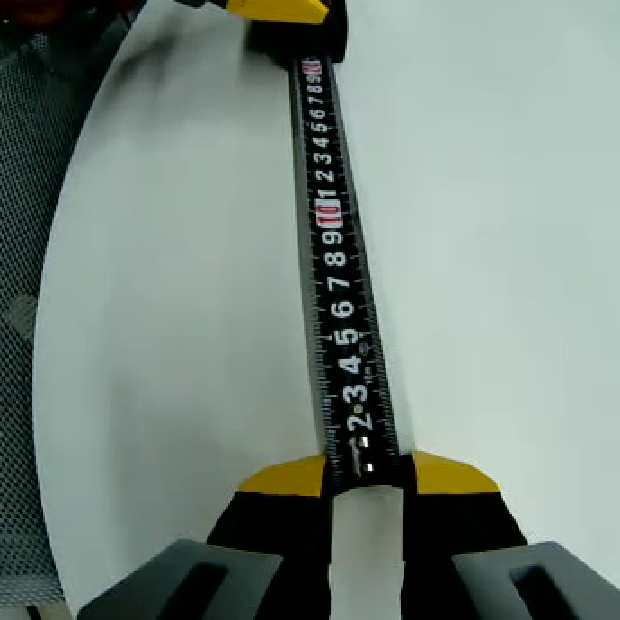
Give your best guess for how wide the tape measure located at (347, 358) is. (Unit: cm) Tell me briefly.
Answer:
My estimate is 2.3cm.
